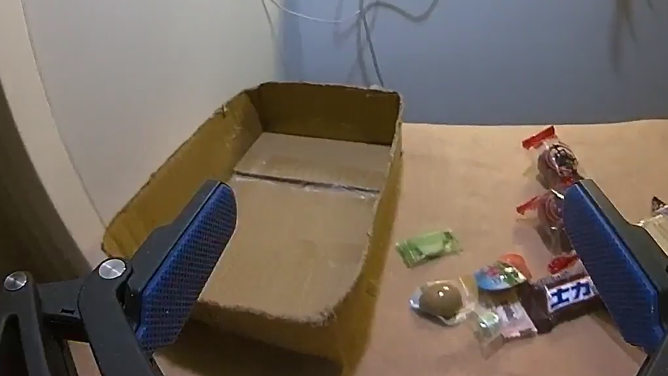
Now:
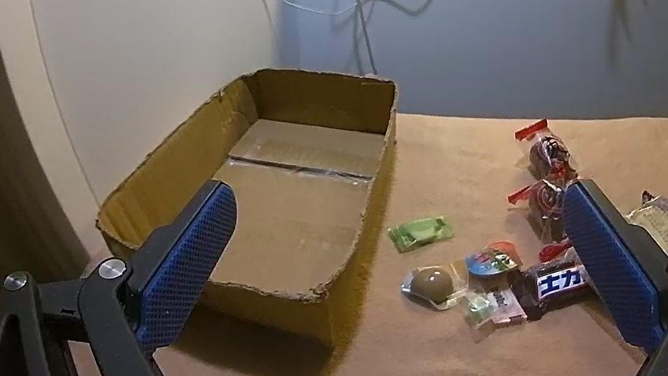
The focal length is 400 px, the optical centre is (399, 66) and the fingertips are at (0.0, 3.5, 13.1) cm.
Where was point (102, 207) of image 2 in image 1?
[107, 230]
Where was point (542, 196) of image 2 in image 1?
[550, 206]
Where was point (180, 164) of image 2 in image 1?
[184, 183]
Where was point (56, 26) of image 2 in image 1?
[54, 48]
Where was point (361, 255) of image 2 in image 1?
[369, 272]
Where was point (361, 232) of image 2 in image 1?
[368, 250]
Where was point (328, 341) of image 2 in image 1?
[337, 361]
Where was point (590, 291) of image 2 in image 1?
[599, 302]
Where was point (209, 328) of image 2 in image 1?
[219, 350]
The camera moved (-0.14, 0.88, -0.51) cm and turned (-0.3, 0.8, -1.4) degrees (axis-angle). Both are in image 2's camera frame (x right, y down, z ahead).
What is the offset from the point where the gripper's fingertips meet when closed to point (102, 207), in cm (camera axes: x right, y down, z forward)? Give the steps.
Same point in image 1: (107, 230)
Lens distortion: too large to triangulate
Depth ≈ 19.6 cm
Right of the camera ≈ -19.4 cm
Down from the camera ≈ 9.3 cm
From the fingertips = (right, down, depth) - fingertips = (-19.4, 9.3, 19.6) - (0.0, 3.5, 13.1) = (-19.4, 5.8, 6.5) cm
Between the fingers? no
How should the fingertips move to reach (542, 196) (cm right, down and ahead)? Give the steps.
Same point in image 1: (550, 206)
Lens distortion: too large to triangulate
Depth ≈ 28.5 cm
Right of the camera ≈ 11.1 cm
Down from the camera ≈ 10.1 cm
From the fingertips = (right, down, depth) - fingertips = (11.1, 10.1, 28.5) - (0.0, 3.5, 13.1) = (11.1, 6.6, 15.4) cm
Between the fingers? no
